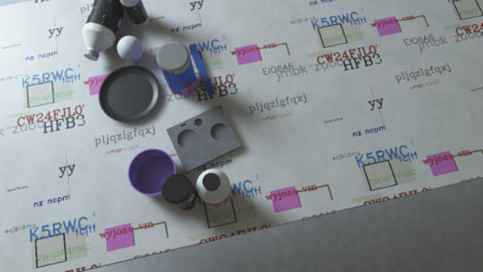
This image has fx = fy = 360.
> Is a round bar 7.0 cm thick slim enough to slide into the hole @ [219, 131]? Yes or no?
No.
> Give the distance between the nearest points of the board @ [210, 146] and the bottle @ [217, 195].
3.6 cm.
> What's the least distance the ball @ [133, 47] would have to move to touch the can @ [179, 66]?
7.6 cm.
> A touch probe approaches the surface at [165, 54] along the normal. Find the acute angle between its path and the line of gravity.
0°.
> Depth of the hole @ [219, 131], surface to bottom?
0.8 cm.
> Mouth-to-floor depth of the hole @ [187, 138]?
0.7 cm.
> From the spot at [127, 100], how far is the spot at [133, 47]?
12.0 cm.
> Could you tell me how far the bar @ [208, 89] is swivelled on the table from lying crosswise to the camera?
68°.
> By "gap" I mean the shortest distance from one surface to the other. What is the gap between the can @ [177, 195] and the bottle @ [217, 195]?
0.6 cm.
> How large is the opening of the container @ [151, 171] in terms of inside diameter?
8.9 cm.
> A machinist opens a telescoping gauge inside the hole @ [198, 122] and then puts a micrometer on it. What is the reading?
1.8 cm.
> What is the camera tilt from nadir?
17°.
